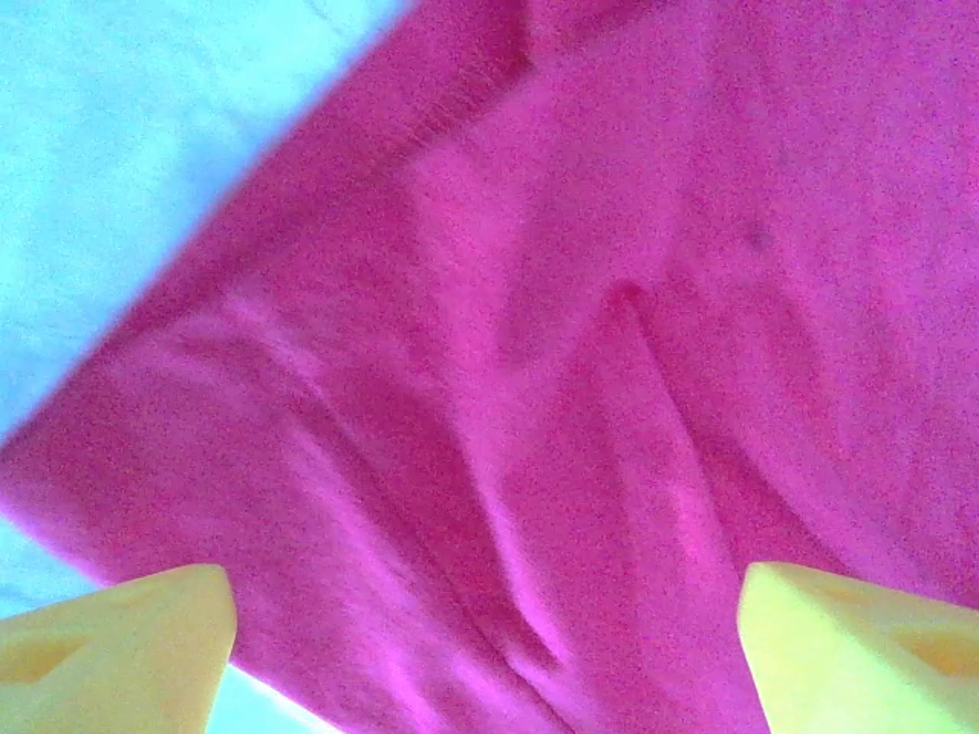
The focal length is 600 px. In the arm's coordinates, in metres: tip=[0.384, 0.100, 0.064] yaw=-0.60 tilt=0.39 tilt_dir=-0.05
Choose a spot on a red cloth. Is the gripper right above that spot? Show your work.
Red cloth: at (586, 320)
Spot straight below the gripper: (417, 481)
Error right in the image ≈ 0.039 m
Error up in the image ≈ 0.034 m
Image right, in the arm's axes = (cos(yaw), sin(yaw)) = (cos(-0.60), sin(-0.60)) = (0.825, -0.565)
Image up, in the arm's axes = (-sin(yaw), cos(yaw)) = (0.565, 0.825)
Move = error right × image right + error up × image up = 0.039 × (0.825, -0.565) + 0.034 × (0.565, 0.825) = (0.051, 0.006) m
New position = tip + move = (0.384, 0.100) + (0.051, 0.006) = (0.435, 0.106) m
Length of the move = √(0.051² + 0.006²) = 0.051 m
Lined up (within 0.02 m)? 0.051 ≥ 0.02, so no
